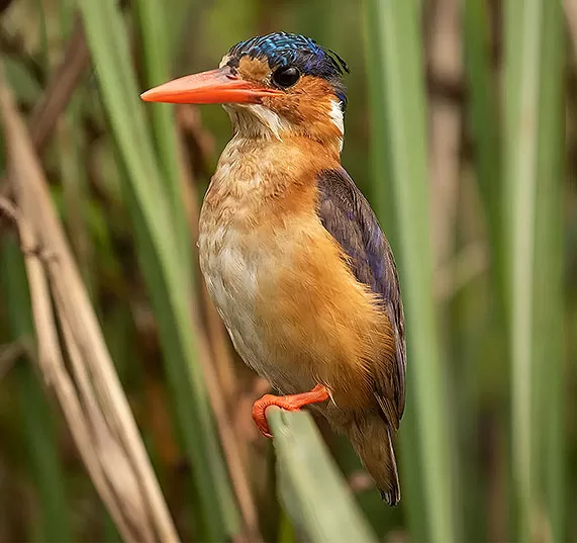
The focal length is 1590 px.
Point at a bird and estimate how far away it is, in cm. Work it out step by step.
Position in the image: (302, 247)
Opposite edges: (246, 40), (387, 502)
Apparent size = √((387 − 246)² + (502 − 40)²) = 483 px
True size ≈ 10.2 cm
Depth = focal length × true size / apparent size = 1590 × 10.2 / 483 = 33.6 cm
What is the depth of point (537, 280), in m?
0.436
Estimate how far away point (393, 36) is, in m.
0.357
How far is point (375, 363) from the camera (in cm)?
34.7
